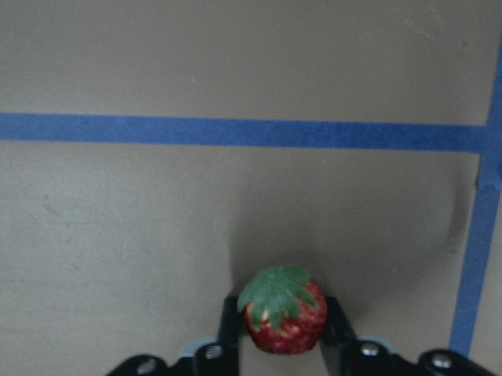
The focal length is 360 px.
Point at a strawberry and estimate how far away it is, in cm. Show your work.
Position in the image: (283, 303)
Endpoints: (264, 270), (305, 351)
Span in the image = √((305 − 264)² + (351 − 270)²) = 91 px
Actual span ≈ 3.2 cm
Distance from the camera = focal length × actual span / span in the image = 360 × 3.2 / 91 = 12.7 cm
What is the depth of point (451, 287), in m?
0.15
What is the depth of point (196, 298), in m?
0.15
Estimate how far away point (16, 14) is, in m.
0.13
